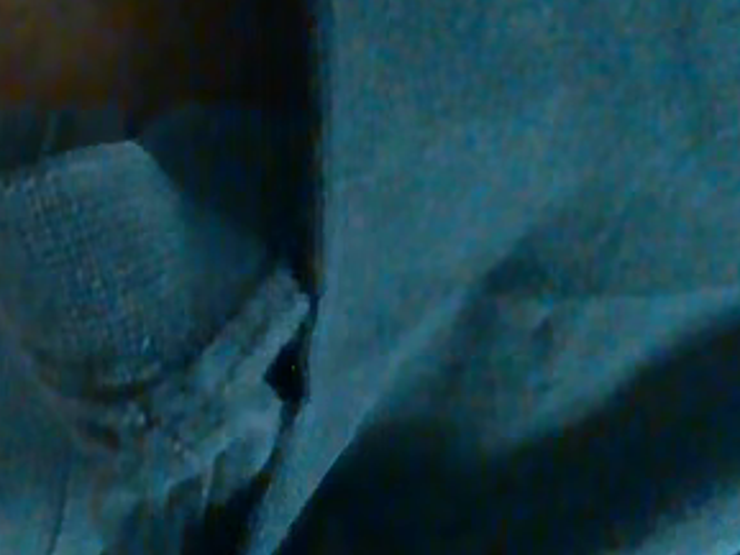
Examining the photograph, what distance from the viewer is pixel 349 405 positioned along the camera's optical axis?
134 mm

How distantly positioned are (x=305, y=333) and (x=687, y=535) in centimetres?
10.5

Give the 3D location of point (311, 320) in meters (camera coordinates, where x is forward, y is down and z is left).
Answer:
(0.120, 0.006, 0.009)

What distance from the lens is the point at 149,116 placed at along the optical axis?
10.3 cm

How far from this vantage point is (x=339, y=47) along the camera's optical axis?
0.109 m

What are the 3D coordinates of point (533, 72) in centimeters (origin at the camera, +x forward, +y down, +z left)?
(12.8, -2.9, -2.3)

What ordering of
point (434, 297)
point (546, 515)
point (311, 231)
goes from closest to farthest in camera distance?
1. point (311, 231)
2. point (434, 297)
3. point (546, 515)

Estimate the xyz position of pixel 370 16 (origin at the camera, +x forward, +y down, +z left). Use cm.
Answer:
(11.0, -3.3, 0.1)

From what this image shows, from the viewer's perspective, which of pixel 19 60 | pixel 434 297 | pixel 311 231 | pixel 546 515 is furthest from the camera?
pixel 546 515

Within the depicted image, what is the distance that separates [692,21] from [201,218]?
8.4cm

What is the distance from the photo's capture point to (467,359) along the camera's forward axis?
146mm

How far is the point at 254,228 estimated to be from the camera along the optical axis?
4.48 inches

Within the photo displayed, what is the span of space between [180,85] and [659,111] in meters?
0.080

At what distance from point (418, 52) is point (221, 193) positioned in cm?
3.3

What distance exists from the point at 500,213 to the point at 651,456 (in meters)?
0.071

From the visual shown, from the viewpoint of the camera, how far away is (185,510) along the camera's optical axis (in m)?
0.115

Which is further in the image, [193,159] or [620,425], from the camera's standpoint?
[620,425]

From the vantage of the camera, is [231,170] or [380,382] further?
[380,382]

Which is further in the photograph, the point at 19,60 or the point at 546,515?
the point at 546,515

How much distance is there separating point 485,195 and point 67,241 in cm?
6.4

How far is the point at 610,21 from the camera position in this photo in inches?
5.21

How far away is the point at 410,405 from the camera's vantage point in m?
0.144

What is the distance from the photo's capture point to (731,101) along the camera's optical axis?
0.495ft
